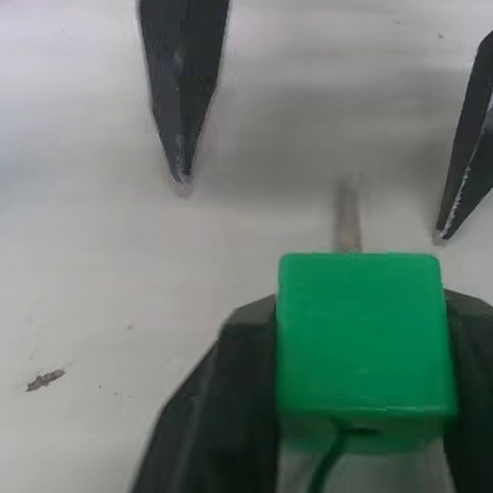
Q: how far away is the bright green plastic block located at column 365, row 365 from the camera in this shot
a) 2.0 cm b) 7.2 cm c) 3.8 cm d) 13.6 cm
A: b
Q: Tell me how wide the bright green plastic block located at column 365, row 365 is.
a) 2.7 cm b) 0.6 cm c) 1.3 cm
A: a
